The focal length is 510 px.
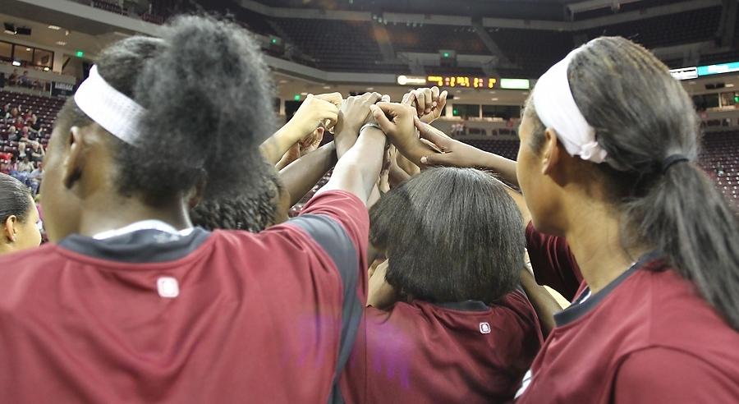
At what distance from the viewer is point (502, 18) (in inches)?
891

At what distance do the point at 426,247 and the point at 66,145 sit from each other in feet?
2.42

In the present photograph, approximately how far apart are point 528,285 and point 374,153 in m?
0.56

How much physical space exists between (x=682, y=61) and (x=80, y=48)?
66.3 feet

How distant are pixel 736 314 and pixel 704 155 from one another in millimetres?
396

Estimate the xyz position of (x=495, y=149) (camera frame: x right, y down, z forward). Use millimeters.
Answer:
(5118, -2150, 20656)

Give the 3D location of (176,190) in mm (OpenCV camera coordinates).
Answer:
(-337, -21, 890)

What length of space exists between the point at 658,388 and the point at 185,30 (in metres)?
0.91

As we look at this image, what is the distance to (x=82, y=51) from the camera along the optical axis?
608 inches

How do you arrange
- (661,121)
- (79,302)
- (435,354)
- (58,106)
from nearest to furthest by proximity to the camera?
(79,302)
(661,121)
(435,354)
(58,106)

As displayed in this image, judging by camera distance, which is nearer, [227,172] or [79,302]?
[79,302]

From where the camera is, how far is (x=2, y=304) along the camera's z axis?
668 mm

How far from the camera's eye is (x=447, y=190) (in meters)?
1.22

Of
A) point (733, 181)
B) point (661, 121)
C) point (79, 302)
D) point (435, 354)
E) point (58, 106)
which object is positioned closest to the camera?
point (79, 302)

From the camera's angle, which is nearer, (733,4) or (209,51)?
(209,51)

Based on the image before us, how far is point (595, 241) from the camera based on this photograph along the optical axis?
0.95m

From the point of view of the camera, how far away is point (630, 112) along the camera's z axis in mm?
843

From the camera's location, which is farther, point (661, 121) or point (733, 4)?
point (733, 4)

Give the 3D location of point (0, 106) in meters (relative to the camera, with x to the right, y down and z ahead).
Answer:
(-9.23, -2.39, 12.73)

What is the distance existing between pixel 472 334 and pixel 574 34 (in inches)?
943

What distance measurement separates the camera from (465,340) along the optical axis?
1.13m

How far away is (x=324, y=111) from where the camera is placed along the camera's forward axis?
5.03 ft

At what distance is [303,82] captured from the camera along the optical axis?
708 inches
